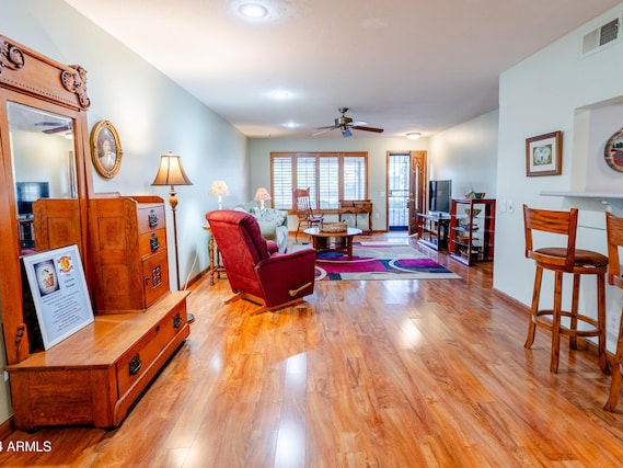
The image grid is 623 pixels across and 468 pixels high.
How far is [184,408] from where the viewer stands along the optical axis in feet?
6.86

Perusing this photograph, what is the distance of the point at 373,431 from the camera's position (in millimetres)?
1844

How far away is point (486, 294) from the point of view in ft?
13.6

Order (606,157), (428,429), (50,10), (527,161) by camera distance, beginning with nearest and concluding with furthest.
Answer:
(428,429)
(50,10)
(606,157)
(527,161)

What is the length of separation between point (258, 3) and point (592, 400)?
126 inches

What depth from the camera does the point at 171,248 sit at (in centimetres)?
418

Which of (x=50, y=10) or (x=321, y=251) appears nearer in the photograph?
(x=50, y=10)

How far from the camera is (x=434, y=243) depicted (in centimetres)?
710

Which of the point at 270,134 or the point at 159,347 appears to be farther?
the point at 270,134

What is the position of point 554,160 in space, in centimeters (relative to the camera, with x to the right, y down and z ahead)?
(210, -63, 307)

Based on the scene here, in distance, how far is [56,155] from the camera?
2.23 m

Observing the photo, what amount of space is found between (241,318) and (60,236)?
1.71 metres

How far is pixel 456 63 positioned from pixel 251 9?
86.4 inches

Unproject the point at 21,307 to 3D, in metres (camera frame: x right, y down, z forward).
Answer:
(-1.49, 0.38, 1.92)

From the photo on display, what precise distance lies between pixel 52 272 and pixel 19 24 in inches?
54.5

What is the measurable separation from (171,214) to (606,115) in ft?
13.9

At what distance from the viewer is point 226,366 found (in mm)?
2576

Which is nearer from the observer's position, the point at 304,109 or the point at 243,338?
the point at 243,338

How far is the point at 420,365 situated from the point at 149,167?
10.2ft

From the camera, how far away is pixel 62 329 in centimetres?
210

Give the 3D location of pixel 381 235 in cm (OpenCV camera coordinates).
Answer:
(177, 2, 911)

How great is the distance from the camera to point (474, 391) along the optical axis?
7.11 feet

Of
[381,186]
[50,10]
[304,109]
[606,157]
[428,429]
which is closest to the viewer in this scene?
[428,429]
